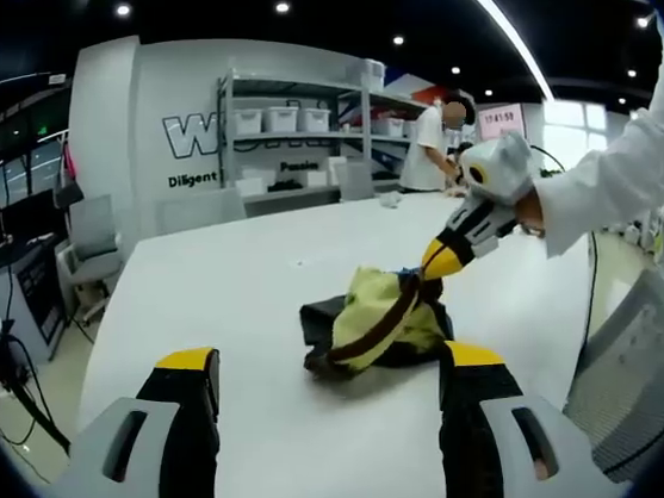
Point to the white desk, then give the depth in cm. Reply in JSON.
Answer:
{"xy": [242, 307], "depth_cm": 42.4}

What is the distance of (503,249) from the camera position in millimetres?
611

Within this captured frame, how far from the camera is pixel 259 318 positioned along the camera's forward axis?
39.6cm

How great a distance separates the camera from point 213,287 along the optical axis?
496mm

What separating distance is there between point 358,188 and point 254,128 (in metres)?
1.16

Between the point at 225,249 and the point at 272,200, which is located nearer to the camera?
the point at 225,249

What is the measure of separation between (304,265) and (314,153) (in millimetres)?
2782

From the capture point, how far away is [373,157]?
11.595 feet

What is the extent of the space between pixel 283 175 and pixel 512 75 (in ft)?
16.29

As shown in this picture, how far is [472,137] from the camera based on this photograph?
4.12 meters

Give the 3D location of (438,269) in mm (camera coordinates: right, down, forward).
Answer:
(119, 24, 266)

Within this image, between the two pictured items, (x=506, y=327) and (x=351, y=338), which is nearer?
(x=351, y=338)

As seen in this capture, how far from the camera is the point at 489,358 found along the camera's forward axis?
0.264 feet

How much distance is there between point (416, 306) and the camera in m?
0.29

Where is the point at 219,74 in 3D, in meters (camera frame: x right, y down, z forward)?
(-1.265, -1.933, 2.120)

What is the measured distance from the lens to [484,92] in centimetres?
402.9

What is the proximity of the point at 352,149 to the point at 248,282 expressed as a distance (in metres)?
3.16

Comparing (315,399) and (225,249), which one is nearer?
(315,399)

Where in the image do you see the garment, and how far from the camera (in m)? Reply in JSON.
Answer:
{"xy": [377, 323], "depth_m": 0.248}
